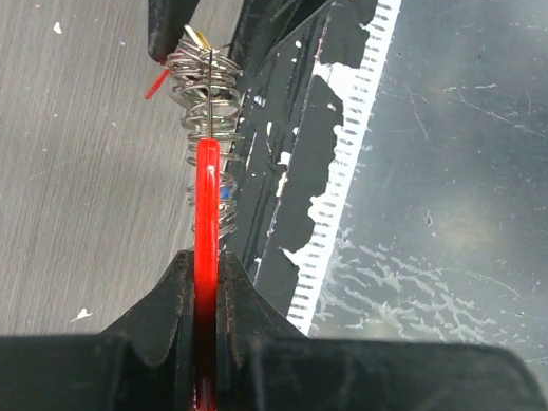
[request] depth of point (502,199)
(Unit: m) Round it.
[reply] 0.52 m.
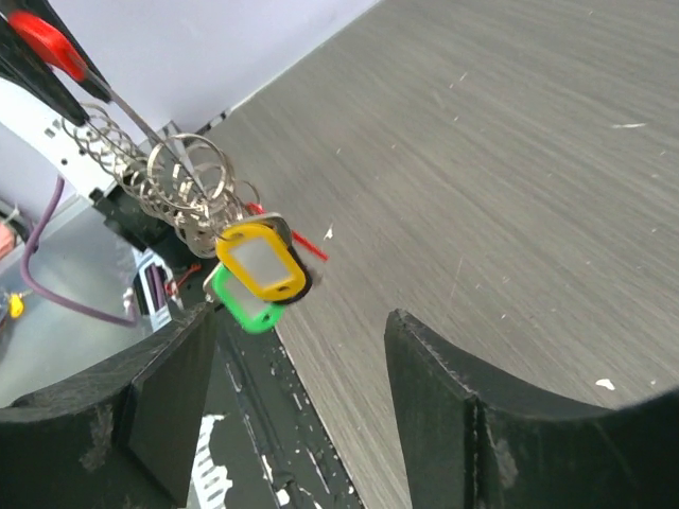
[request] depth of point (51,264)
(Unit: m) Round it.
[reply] 0.67 m.
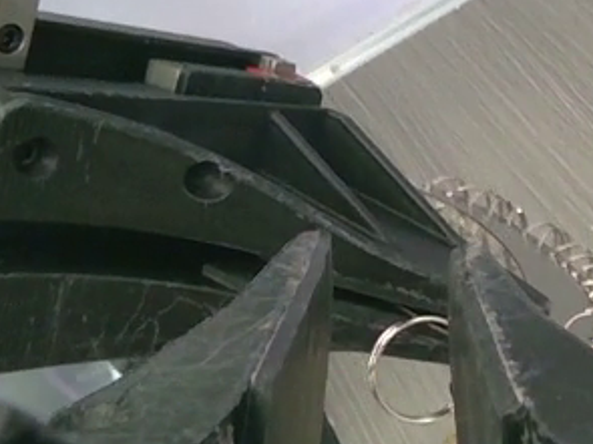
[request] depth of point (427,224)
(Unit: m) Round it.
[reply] 0.21 m.
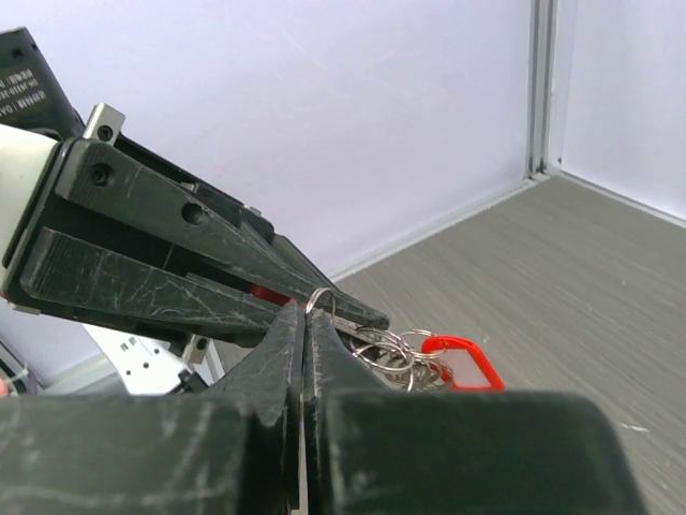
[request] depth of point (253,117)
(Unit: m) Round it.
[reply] 0.68 m.
